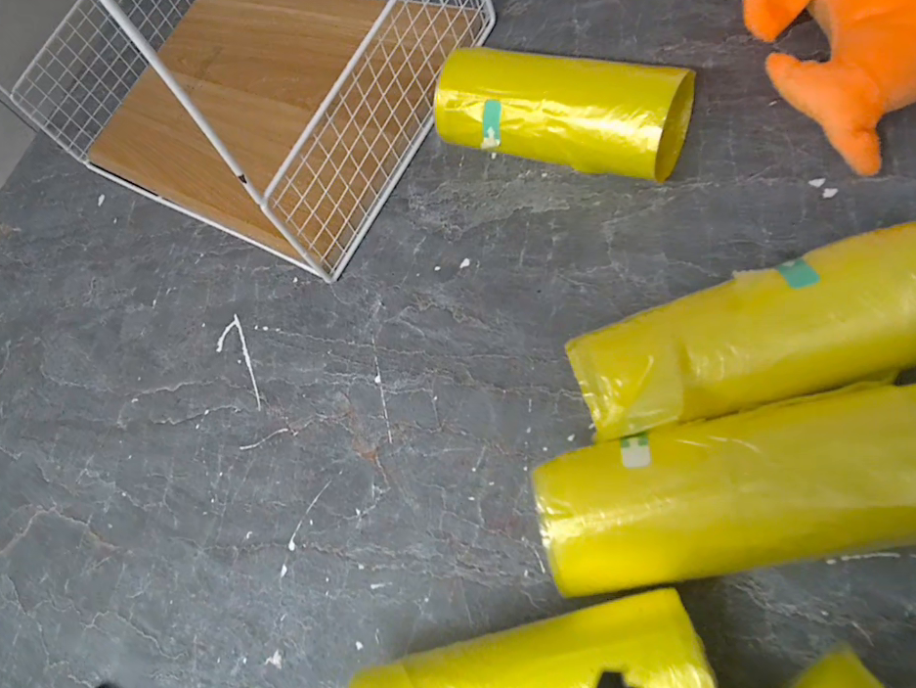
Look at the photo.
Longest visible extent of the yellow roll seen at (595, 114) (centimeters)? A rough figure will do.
13 centimeters.
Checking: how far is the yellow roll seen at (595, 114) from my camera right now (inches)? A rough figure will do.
13 inches.
